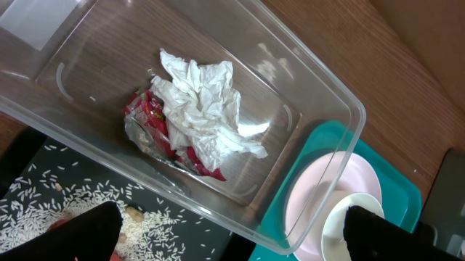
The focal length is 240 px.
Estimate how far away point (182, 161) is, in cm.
26.0
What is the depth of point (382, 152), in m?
0.431
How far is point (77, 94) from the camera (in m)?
0.251
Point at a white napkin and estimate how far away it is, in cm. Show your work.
Location: (200, 98)
Endpoints: (166, 121), (238, 93)
Apparent size = sqrt((238 - 166)^2 + (121 - 93)^2) = 77 px
Physical size ≈ 8.8 cm
Distance from the camera = focal length * physical size / apparent size = 240 * 8.8 / 77 = 27.4 cm
